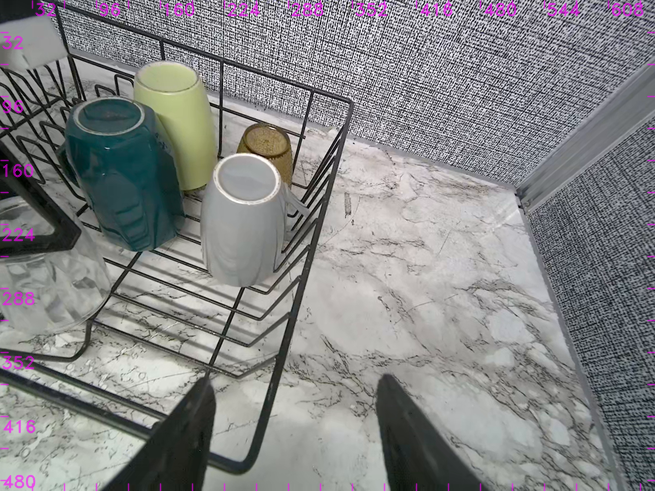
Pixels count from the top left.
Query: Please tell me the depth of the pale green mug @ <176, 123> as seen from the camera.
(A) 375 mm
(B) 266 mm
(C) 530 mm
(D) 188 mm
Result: B
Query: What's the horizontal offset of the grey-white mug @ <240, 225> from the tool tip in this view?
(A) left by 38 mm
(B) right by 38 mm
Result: A
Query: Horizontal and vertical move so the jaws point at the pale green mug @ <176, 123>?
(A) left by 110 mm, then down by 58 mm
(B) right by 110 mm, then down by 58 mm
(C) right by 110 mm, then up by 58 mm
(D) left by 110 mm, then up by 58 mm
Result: D
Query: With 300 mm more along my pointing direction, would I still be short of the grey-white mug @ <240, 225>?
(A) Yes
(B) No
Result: B
